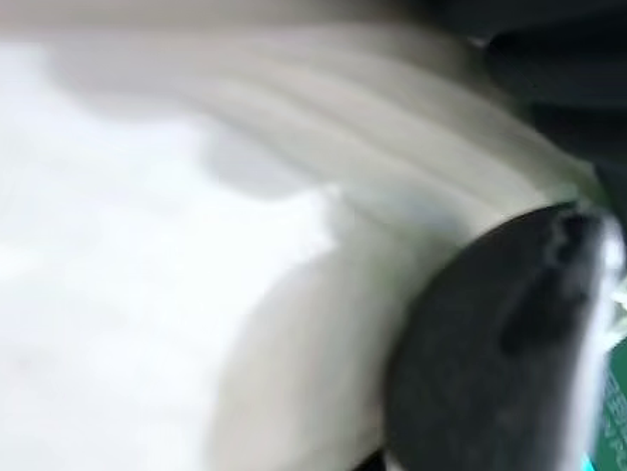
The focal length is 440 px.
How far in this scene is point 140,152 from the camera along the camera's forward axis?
0.084 meters

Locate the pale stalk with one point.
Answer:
[112, 287]

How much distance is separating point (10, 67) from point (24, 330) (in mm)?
47

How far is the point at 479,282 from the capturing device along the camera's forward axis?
0.067 metres

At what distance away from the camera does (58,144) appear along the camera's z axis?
0.266 ft

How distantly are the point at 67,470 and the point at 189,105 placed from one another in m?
0.068

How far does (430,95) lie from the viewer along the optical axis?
0.080 meters

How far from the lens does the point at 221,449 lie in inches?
3.30

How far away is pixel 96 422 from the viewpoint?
0.254ft

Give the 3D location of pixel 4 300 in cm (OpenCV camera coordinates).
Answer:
(-5.2, 1.1, 7.6)

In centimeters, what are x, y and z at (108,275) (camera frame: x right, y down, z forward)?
(-3.7, 0.7, 8.0)

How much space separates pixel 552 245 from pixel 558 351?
0.57 inches

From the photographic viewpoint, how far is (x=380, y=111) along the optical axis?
78mm

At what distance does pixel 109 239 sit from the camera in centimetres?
8.1
